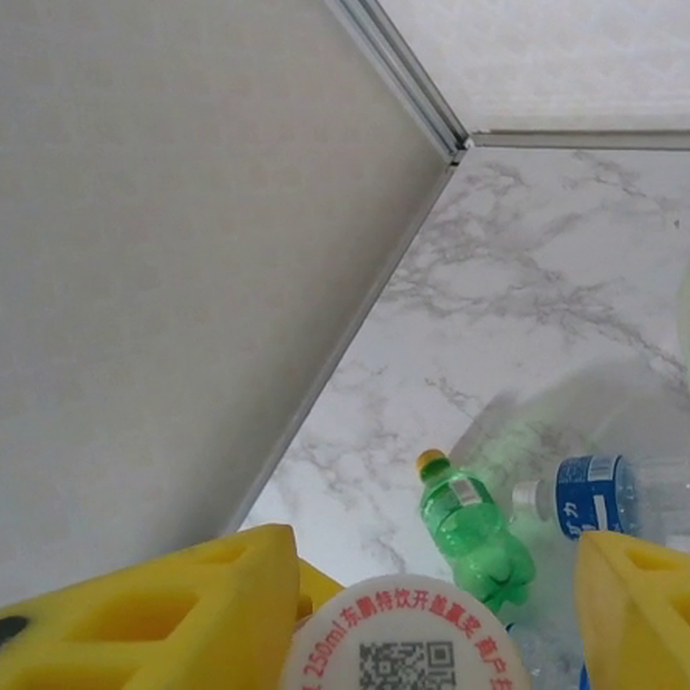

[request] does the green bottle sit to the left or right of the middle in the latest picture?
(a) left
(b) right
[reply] (b)
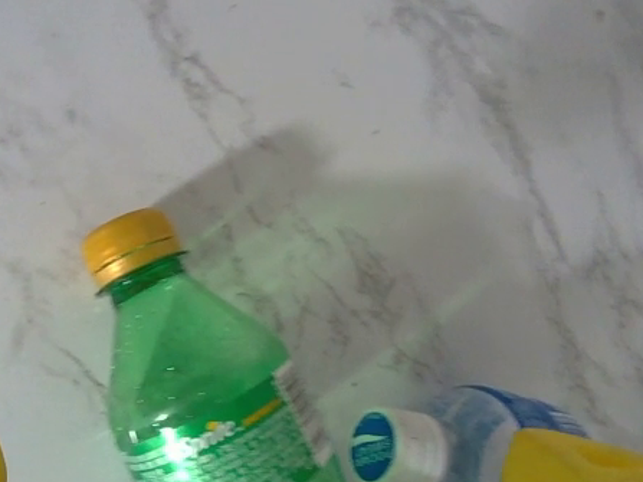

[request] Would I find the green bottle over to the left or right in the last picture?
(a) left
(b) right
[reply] (a)
